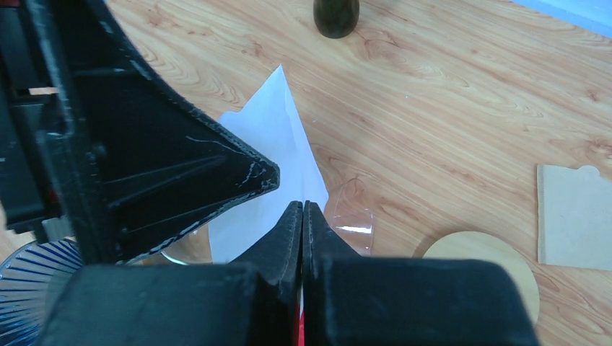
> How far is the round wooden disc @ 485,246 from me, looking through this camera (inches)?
12.8 in
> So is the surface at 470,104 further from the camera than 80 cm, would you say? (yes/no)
No
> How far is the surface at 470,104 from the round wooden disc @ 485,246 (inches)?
7.1 in
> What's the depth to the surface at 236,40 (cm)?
46.4 cm
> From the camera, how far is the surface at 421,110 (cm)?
40.1 cm
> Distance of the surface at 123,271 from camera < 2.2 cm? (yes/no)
No
